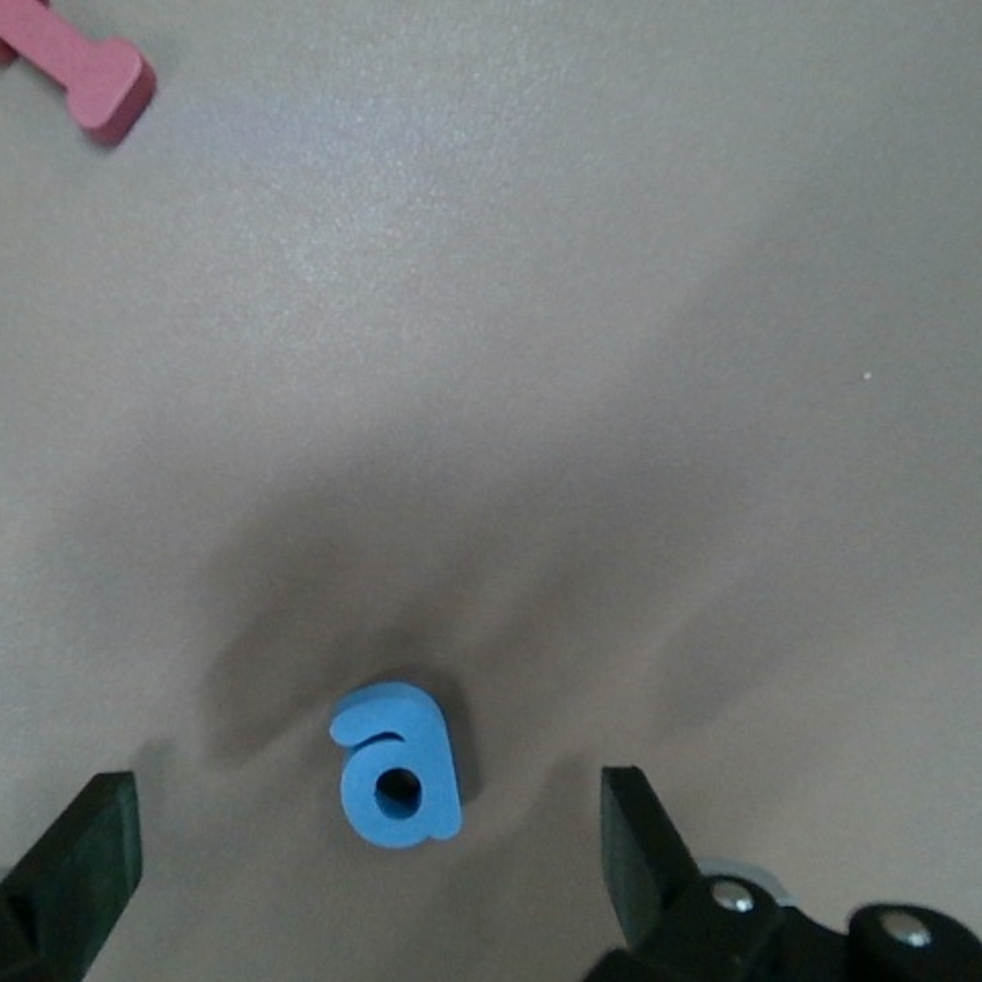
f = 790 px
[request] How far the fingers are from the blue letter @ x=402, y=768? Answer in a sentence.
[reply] From the end effector fingertips to the blue letter @ x=402, y=768 it is 0.8 centimetres.
